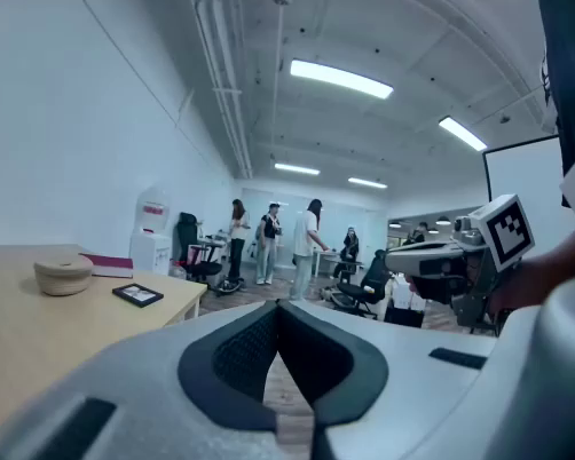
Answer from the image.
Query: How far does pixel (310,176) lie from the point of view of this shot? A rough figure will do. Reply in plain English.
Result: Roughly 556 centimeters.
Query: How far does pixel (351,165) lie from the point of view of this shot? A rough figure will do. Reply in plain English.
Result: Roughly 558 centimeters.
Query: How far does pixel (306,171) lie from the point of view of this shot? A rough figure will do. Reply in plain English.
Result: Roughly 492 centimeters.
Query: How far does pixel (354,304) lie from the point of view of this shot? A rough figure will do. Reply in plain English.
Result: Roughly 260 centimeters.
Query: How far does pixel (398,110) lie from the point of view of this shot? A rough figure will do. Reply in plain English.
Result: Roughly 291 centimeters.
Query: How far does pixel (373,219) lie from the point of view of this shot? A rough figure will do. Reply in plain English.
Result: Roughly 575 centimeters.
